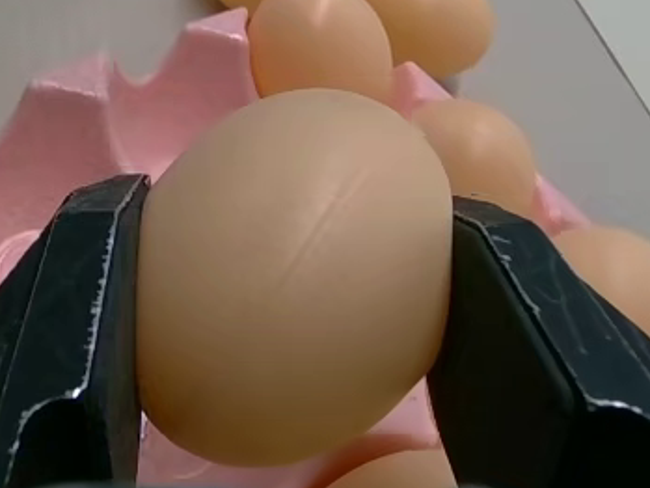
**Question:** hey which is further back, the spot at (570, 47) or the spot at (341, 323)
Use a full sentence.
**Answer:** Comparing the spot at (341, 323) and the spot at (570, 47), the more distant object is the spot at (570, 47).

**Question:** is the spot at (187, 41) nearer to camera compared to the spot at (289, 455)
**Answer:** no

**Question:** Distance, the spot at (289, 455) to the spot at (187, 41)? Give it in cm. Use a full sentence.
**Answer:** Taking depth into account, the spot at (289, 455) and the spot at (187, 41) are 11.4 cm apart.

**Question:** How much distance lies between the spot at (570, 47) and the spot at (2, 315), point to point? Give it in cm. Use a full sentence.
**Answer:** The actual distance between the spot at (570, 47) and the spot at (2, 315) is close to 32.1 cm.

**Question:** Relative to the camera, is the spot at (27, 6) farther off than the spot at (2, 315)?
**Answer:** yes

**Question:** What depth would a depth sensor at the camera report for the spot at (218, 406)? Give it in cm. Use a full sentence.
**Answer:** Seen from the camera, the spot at (218, 406) lies at a depth of 7.6 cm.

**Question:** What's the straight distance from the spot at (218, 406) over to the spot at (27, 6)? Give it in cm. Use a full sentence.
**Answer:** The distance from the spot at (218, 406) to the spot at (27, 6) is 16.7 cm.

